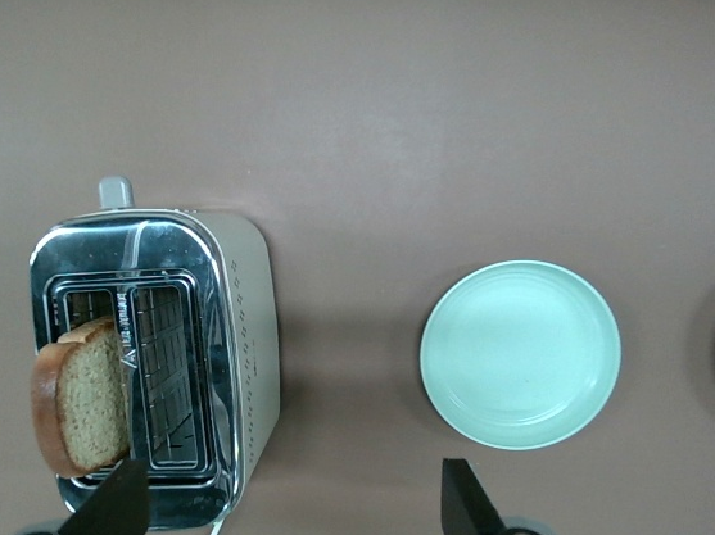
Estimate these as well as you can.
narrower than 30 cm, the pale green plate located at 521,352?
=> yes
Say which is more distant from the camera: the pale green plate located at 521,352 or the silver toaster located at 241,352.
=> the pale green plate
